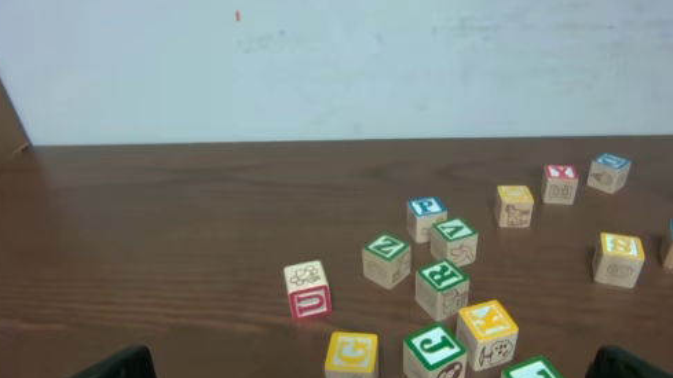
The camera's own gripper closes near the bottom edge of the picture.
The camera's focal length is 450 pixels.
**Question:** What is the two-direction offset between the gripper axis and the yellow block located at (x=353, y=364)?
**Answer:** Go 0.008 meters to the left and 0.129 meters down.

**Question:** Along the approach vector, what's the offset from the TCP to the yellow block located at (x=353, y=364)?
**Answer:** Roughly 0.131 meters ahead of the tips.

